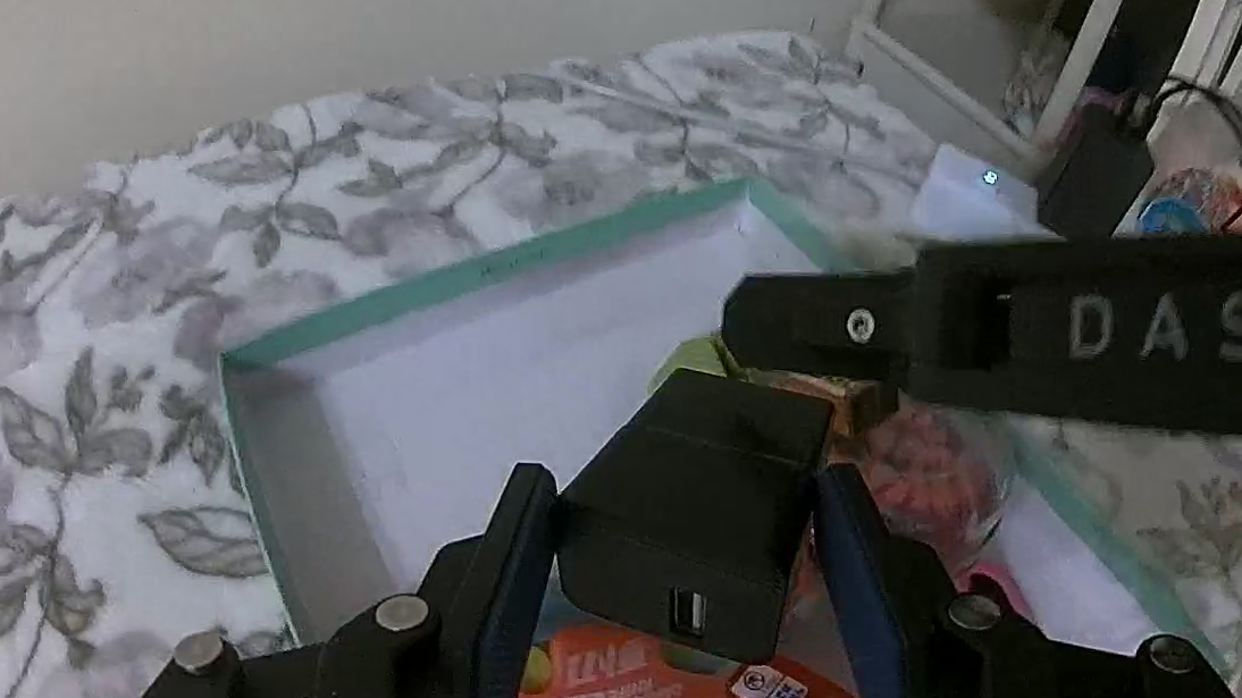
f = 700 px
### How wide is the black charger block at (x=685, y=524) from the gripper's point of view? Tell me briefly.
Side to side, the width of the black charger block at (x=685, y=524) is about 0.038 m.

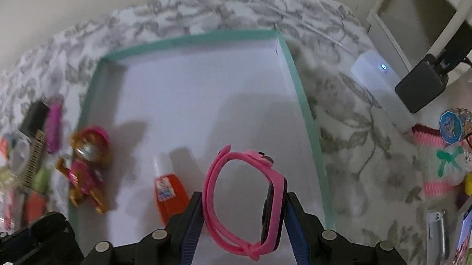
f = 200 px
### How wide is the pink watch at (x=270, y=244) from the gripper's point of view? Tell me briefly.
Side to side, the width of the pink watch at (x=270, y=244) is about 0.046 m.

